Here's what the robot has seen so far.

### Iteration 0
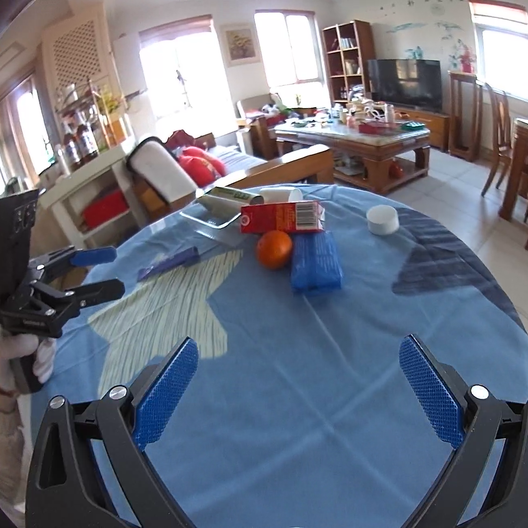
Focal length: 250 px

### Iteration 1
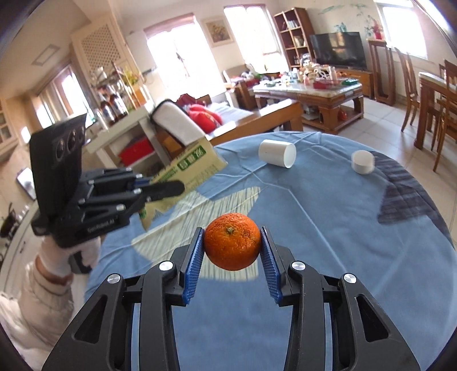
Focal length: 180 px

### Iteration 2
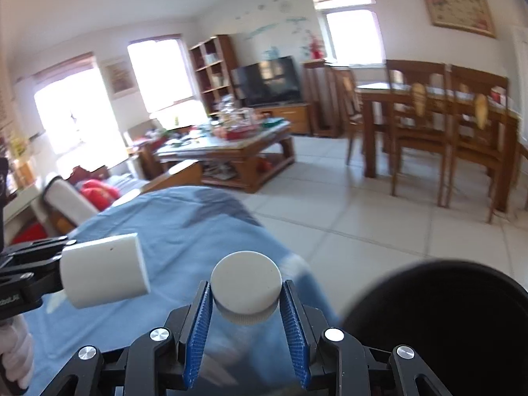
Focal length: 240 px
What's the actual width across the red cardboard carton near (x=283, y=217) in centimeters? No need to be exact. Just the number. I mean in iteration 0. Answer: 3
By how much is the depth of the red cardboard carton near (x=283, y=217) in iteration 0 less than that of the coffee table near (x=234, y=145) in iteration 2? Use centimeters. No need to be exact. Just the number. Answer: 175
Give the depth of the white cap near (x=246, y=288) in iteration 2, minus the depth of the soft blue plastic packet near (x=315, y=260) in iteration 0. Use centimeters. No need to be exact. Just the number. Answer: -11
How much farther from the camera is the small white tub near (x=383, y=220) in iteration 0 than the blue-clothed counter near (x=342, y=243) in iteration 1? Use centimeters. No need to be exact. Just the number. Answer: 10
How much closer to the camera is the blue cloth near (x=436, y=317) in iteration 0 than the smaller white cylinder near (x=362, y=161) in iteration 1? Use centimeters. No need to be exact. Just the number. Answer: 3
